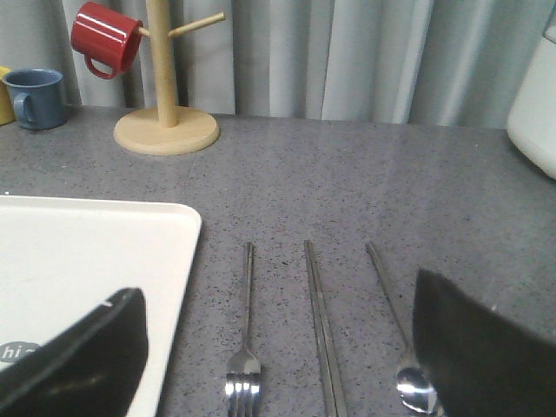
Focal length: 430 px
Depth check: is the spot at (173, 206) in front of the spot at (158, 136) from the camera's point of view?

yes

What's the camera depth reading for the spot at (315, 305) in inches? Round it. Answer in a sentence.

From where the picture was taken, the spot at (315, 305) is about 14 inches away.

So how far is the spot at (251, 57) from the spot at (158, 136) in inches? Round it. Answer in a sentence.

Taking depth into account, the spot at (251, 57) and the spot at (158, 136) are 8 inches apart.

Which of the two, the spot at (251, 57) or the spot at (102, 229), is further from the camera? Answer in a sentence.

Of the spot at (251, 57) and the spot at (102, 229), the one sitting further away is the spot at (251, 57).

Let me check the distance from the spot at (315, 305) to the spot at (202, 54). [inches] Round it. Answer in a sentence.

Taking depth into account, the spot at (315, 305) and the spot at (202, 54) are 18 inches apart.

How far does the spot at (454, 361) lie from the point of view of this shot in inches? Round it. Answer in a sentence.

Judging by eye, the spot at (454, 361) is 4 inches from the camera.

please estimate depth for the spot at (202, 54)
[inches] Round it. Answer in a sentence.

The camera depth at the spot at (202, 54) is 26 inches.

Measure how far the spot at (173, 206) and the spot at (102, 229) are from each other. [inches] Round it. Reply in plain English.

Straight-line distance, the spot at (173, 206) to the spot at (102, 229): 3 inches.

